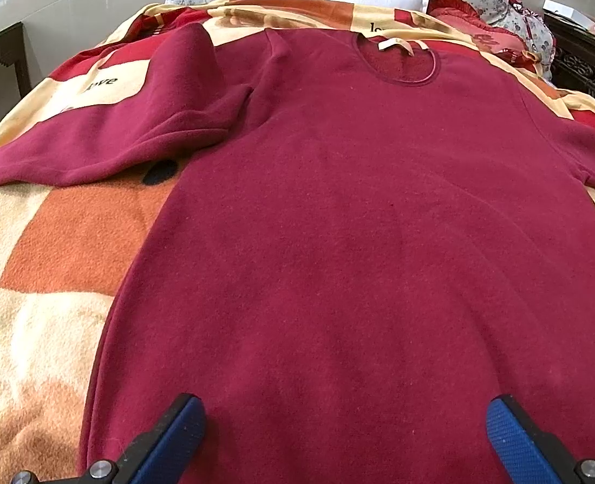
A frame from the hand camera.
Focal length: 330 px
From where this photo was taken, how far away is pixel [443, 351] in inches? 5.0
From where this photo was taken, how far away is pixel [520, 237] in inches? 7.1
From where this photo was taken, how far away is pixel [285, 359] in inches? 5.0
